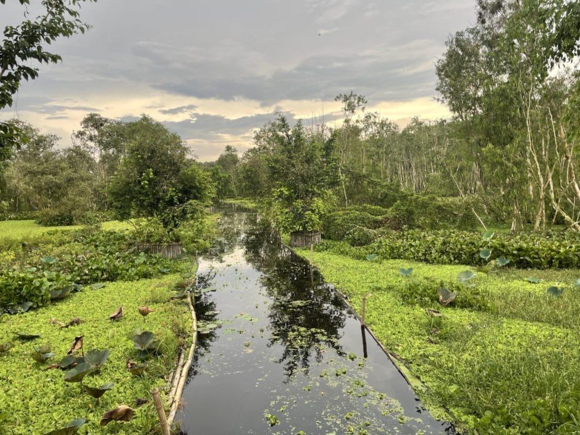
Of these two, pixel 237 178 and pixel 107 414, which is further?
pixel 237 178

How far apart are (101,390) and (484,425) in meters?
4.71

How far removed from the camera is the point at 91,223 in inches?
665

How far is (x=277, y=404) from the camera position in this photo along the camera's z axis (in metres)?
4.98

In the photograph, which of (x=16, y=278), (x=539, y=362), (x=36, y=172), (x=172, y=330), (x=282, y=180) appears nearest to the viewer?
(x=539, y=362)

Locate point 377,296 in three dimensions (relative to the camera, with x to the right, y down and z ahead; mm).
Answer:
(2372, 2126, 9092)

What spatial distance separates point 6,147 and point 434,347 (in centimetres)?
665

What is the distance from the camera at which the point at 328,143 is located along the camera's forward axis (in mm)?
17471

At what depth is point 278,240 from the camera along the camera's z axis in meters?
20.4

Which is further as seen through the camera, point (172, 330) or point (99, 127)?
point (99, 127)

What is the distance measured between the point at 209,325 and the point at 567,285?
940 cm

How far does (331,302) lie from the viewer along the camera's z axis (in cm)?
922

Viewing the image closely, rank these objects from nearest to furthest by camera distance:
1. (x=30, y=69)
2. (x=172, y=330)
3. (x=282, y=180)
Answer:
1. (x=30, y=69)
2. (x=172, y=330)
3. (x=282, y=180)

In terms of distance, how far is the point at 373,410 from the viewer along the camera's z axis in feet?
15.5

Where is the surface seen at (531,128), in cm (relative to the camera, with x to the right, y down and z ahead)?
(1183, -435, 1654)

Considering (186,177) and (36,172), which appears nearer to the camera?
(186,177)

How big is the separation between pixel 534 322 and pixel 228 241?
16.0m

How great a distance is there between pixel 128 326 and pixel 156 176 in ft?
27.8

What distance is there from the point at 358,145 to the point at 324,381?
142ft

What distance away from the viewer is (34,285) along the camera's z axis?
8.48 metres

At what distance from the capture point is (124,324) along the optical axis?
287 inches

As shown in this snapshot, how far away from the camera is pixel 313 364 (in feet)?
19.8

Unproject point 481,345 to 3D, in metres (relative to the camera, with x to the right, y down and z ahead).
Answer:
(3.38, 2.25, 5.95)
